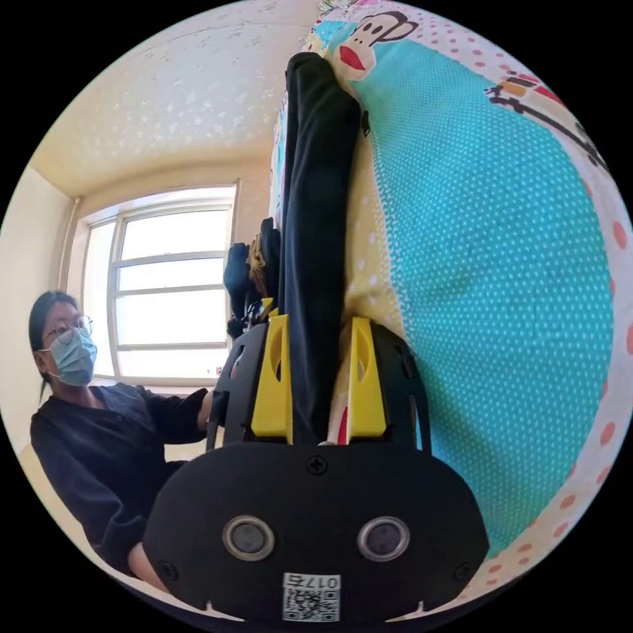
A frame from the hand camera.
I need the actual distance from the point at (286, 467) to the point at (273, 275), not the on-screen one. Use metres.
0.550 m
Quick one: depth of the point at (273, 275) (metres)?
0.545 m
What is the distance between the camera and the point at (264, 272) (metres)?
0.553 m
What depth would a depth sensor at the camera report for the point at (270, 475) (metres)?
0.041 m
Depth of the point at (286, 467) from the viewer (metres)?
0.043 m
